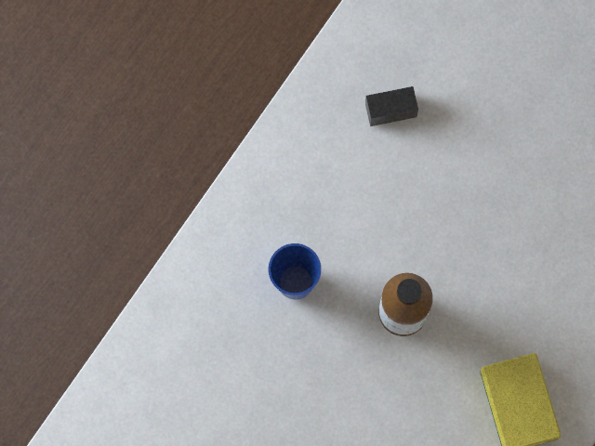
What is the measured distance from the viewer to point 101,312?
8.820ft

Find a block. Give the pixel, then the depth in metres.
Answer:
[391, 106], 2.050 metres

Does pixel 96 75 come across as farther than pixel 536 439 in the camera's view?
Yes

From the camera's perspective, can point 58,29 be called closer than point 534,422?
No

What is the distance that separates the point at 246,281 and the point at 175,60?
0.858 metres

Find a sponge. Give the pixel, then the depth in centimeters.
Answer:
(520, 401), 196.1 centimeters

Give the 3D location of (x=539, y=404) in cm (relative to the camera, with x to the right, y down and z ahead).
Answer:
(30.7, 23.0, 196.0)

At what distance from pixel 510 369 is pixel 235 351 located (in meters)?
0.355

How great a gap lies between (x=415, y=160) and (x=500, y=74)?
0.168 meters

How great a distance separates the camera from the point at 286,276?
79.96 inches

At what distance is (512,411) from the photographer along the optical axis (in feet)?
6.425

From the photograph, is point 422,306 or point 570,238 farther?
point 570,238

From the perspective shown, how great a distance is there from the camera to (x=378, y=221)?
6.728ft

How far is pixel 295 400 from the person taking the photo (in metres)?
1.997

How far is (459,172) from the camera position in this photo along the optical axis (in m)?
2.065

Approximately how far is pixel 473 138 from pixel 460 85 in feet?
0.255

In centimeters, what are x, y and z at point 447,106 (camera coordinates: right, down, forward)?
(20.2, -15.7, 208.7)

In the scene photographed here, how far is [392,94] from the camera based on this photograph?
2054 mm

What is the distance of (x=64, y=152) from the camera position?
275.6 cm
